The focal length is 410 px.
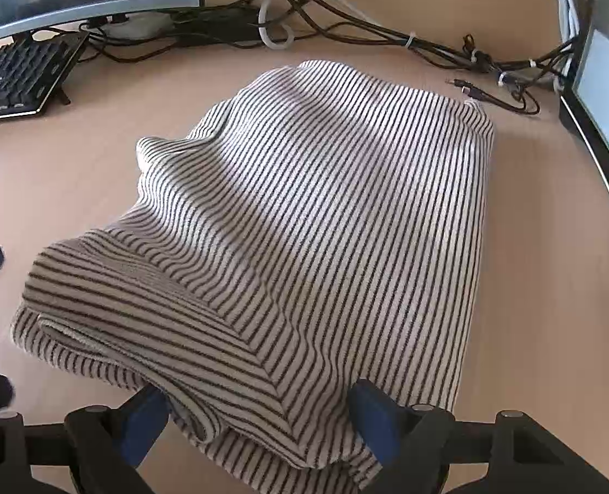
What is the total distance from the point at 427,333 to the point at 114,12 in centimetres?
35.5

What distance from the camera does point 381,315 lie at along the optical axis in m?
0.17

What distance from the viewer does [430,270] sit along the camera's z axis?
190 mm

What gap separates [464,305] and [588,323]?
0.379 ft

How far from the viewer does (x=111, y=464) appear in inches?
2.44

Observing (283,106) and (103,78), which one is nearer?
(283,106)

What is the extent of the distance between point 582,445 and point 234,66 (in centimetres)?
44.6

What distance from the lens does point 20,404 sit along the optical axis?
168mm

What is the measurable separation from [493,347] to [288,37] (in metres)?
0.39

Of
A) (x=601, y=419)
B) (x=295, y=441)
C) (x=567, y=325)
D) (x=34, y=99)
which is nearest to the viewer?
(x=295, y=441)

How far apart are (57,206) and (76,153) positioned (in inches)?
2.76

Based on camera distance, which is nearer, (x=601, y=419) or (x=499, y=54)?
(x=601, y=419)

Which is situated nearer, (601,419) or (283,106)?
(601,419)

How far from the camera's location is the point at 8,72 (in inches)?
13.99

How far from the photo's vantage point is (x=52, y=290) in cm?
10.6

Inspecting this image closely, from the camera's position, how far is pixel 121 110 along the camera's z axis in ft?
1.18

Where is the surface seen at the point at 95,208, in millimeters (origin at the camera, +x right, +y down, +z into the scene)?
(-149, -31, 267)

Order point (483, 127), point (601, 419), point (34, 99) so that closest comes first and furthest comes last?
point (601, 419) → point (483, 127) → point (34, 99)

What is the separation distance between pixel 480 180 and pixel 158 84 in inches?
13.03

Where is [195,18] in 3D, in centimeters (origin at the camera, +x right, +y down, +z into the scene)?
(-12.3, -28.6, 43.5)

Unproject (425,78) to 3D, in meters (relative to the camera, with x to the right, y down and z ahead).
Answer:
(0.133, -0.184, 0.404)

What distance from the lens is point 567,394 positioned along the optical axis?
18.2 centimetres

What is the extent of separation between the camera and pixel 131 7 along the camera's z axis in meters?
0.29
